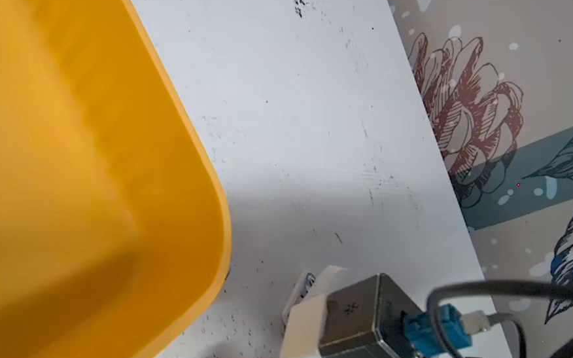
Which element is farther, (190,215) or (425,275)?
(425,275)

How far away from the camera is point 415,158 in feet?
2.125

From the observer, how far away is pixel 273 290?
33.1 cm

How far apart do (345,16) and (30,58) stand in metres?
0.471

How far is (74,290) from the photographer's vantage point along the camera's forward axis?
203mm

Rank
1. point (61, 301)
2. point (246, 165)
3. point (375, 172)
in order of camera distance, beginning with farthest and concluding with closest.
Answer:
point (375, 172) → point (246, 165) → point (61, 301)

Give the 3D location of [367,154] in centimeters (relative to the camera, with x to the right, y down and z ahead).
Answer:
(8.2, -2.2, 54.0)

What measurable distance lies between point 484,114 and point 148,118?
2.102 feet

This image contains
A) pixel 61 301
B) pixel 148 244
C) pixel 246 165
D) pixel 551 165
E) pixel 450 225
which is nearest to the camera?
pixel 61 301

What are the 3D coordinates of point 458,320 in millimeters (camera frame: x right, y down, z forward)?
(61, 50, 181)

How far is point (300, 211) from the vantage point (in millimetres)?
396

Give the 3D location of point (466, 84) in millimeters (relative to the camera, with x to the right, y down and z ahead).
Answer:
(254, -125, 779)

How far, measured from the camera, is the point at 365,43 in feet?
2.156

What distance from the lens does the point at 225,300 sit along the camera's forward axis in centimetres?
28.8

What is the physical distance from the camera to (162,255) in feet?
0.754

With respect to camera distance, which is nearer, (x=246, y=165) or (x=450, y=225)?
(x=246, y=165)

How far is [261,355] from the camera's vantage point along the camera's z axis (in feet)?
0.969

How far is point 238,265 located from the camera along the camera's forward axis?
1.019 ft

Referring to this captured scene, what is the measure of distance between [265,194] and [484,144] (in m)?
0.495

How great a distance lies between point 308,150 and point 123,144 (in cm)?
23.2

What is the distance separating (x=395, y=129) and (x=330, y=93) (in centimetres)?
14.3

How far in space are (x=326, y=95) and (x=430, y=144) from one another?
25.2 cm

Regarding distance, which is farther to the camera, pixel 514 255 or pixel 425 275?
pixel 514 255
